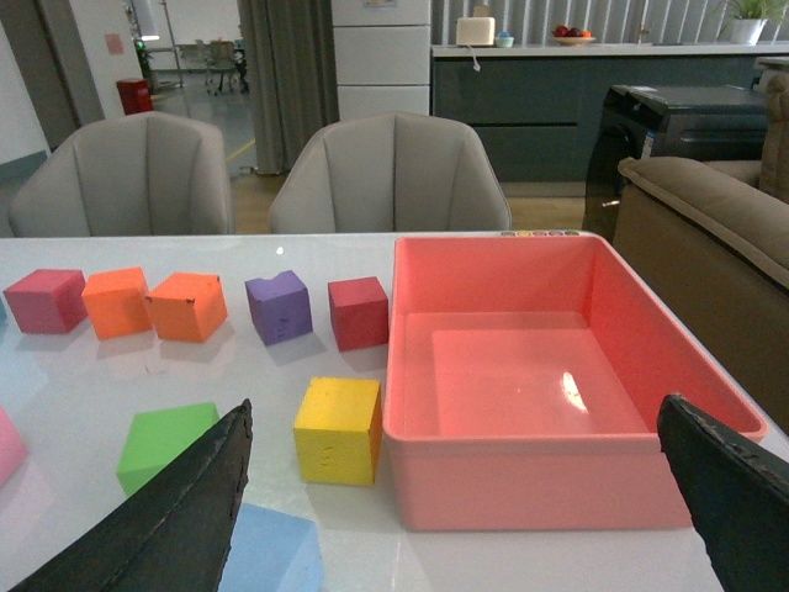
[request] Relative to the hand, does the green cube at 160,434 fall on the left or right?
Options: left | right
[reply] left
